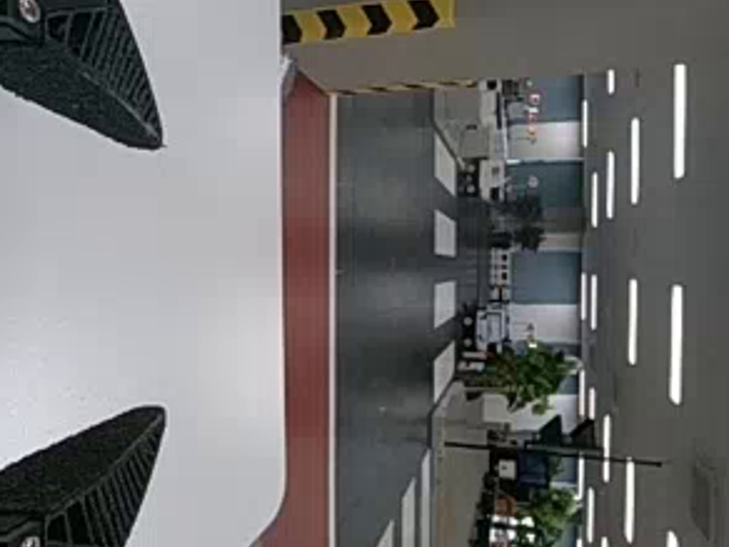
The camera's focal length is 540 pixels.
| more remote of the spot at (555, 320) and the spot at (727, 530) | The spot at (555, 320). |
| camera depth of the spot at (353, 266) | 360 cm. |
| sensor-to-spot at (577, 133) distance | 924 cm. |
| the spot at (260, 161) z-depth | 56 cm. |
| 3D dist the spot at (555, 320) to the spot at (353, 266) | 693 cm. |
